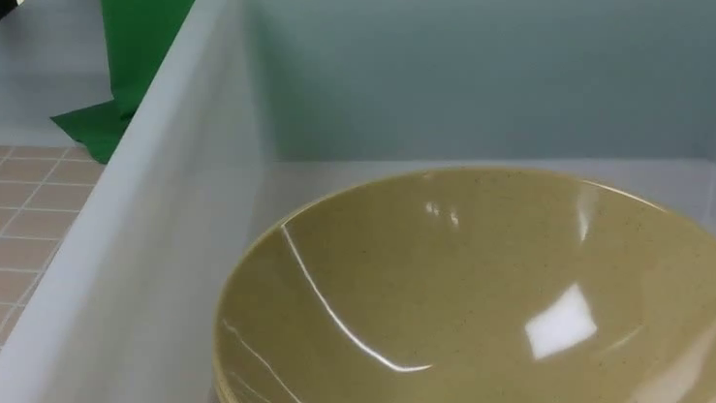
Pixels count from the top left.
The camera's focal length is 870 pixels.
Input: From where the camera stands, is the spot at pixel (244, 141) or the spot at pixel (95, 353) closer? Tell me briefly.
Output: Closer: the spot at pixel (95, 353)
Input: Could you estimate how far the spot at pixel (498, 19) is from the camera? In cm, please. Tell me briefly.
Output: Approximately 63.4cm.
Input: The spot at pixel (141, 352): less than 89cm from camera? Yes or no?
Output: yes
Input: Tell me the distance between the camera and the spot at pixel (503, 86). In cm, please. Tell me briefly.
Output: Estimated at 65.7cm.
Input: From where this photo was taken, how far away is the spot at pixel (340, 184)? In cm, please. Tell me briefly.
Output: About 65.9cm from the camera.
Input: Let me know the depth of the spot at pixel (63, 314). In cm, please. Tell me briefly.
Output: Maybe 29.3cm.
